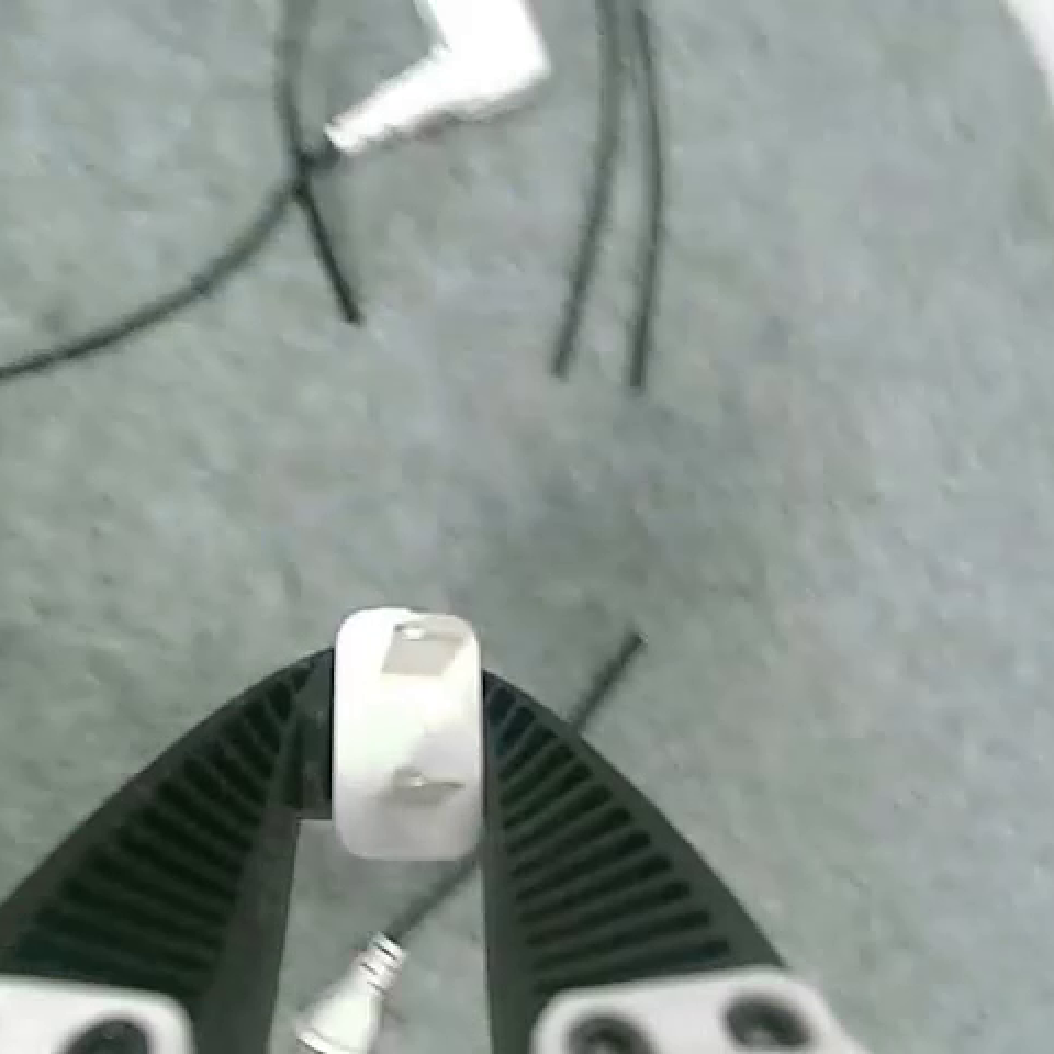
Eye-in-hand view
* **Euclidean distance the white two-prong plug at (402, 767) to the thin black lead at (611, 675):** 23 cm
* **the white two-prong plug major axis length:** 3 cm
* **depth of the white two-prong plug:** 12 cm
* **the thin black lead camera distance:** 34 cm
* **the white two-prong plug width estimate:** 2 cm
